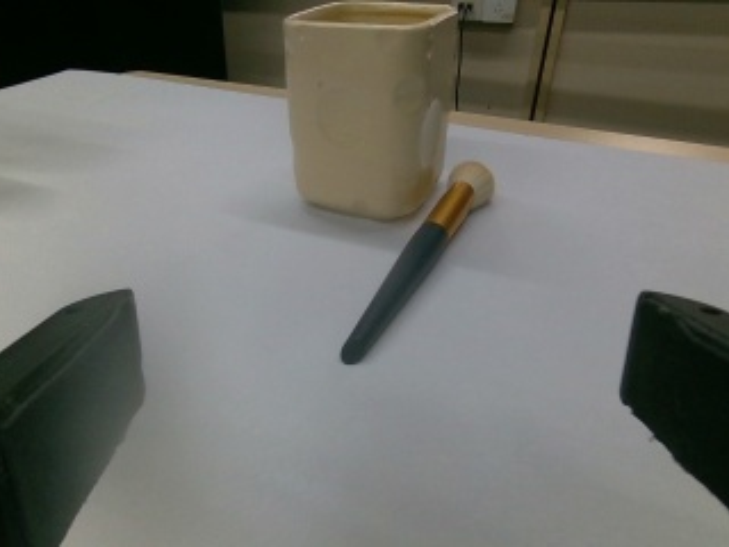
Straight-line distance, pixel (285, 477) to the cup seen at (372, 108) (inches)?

approximately 7.2in

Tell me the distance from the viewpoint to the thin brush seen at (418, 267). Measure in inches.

approximately 9.6in

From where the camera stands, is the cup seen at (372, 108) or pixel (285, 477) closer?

pixel (285, 477)

